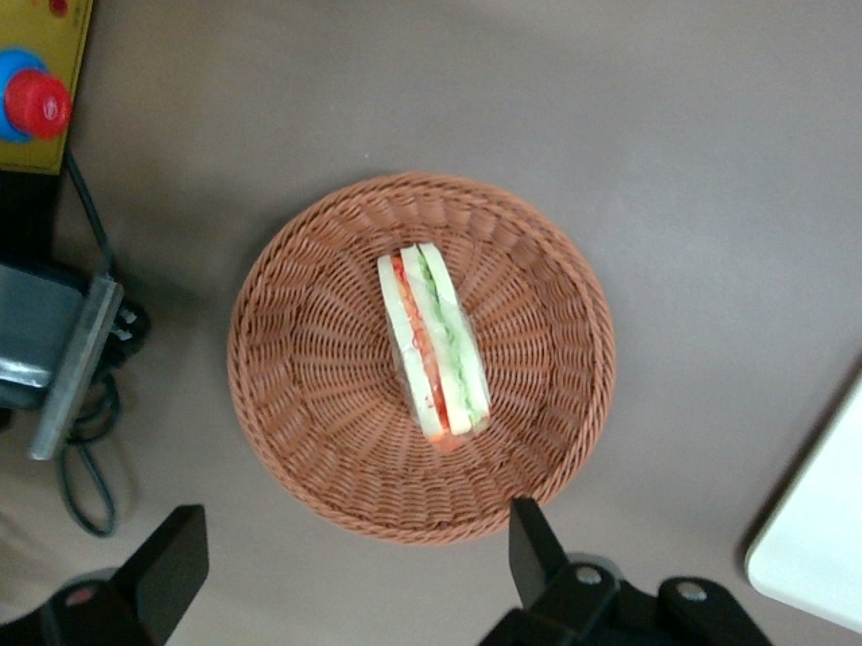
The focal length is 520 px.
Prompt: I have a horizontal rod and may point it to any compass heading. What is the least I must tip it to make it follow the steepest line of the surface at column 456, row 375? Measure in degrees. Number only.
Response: 40

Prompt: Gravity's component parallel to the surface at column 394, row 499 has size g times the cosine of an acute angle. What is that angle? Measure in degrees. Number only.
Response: 29

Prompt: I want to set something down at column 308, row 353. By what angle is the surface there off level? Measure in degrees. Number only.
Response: 7

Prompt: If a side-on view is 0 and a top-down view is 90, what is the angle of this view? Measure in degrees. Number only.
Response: 78

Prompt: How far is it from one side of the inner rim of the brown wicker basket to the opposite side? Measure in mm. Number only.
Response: 274

